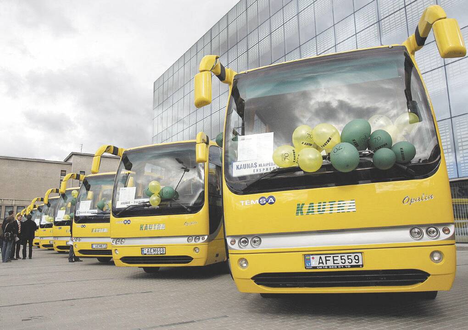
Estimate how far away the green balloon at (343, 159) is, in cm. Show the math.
Endpoints: (344, 142), (344, 172)
Physical span ≈ 28.9 cm
Apparent span = 172 − 142 = 30 px
Focal length ≈ 390 px
Depth = focal length × physical span ÷ apparent span = 390 × 28.9 ÷ 30 = 375.7 cm
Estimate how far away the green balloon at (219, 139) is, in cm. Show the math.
Endpoints: (220, 132), (219, 146)
Physical span ≈ 25.7 cm
Apparent span = √((220 − 219)² + (146 − 132)²) = 14 px
Depth = focal length × physical span ÷ apparent span = 390 × 25.7 ÷ 14 = 715.9 cm
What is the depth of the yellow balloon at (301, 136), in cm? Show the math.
Endpoints: (300, 125), (300, 150)
Physical span ≈ 26.4 cm
Apparent span = 150 − 125 = 25 px
Depth = focal length × physical span ÷ apparent span = 390 × 26.4 ÷ 25 = 411.8 cm
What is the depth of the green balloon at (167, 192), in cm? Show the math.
Endpoints: (159, 192), (176, 192)
Physical span ≈ 31.6 cm
Apparent span = 176 − 159 = 17 px
Depth = focal length × physical span ÷ apparent span = 390 × 31.6 ÷ 17 = 724.9 cm
